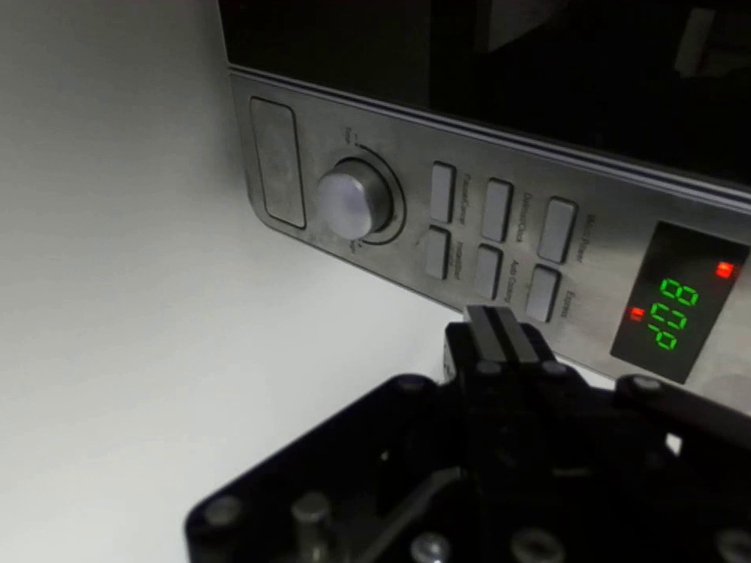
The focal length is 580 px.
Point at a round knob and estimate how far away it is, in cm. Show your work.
Position in the image: (355, 196)
Endpoints: (337, 164), (372, 231)
Size in pixels = √((372 - 337)² + (231 - 164)²) = 76 px
Physical size ≈ 2.9 cm
Distance from the camera = focal length · physical size / size in pixels = 580 · 2.9 / 76 = 22.1 cm
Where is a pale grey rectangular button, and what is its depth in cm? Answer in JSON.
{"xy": [499, 188], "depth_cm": 19.3}
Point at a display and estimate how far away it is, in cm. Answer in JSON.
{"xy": [690, 270], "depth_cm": 16.7}
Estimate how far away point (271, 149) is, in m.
0.254
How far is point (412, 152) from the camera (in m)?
0.208
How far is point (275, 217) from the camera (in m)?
0.280
